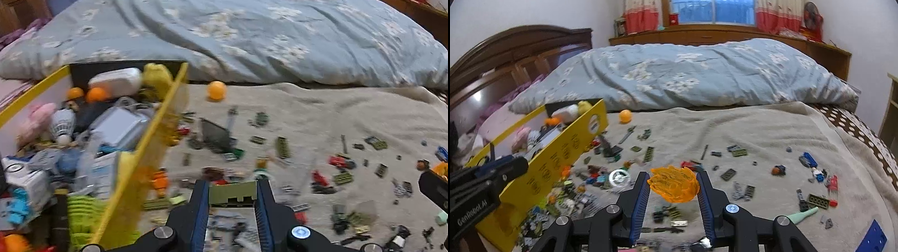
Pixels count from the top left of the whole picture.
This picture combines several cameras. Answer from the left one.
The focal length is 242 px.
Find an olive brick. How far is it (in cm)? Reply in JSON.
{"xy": [233, 192], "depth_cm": 11.2}
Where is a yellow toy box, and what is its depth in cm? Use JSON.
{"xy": [142, 151], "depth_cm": 25.1}
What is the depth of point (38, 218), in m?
0.18
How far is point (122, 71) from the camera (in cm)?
45.7
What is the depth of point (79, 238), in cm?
17.0
